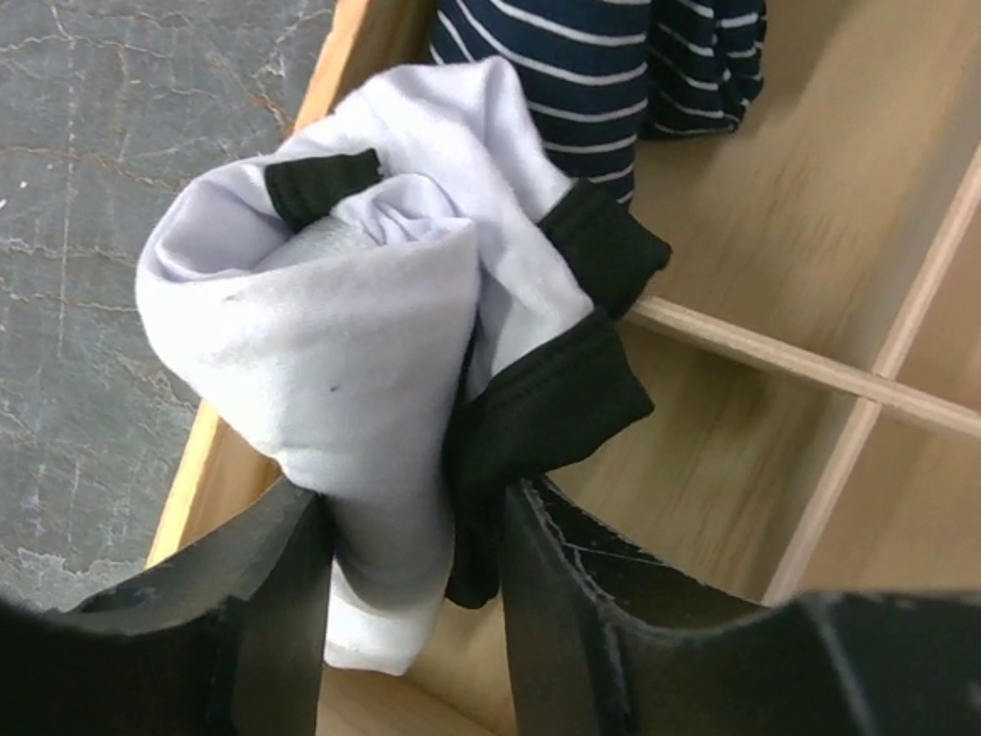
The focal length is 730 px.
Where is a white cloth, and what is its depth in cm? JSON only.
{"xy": [314, 338], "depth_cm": 10.4}
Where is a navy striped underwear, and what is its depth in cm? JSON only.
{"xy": [628, 46], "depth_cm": 12.8}
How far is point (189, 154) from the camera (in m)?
0.21
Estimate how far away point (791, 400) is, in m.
0.15
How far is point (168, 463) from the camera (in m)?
0.22
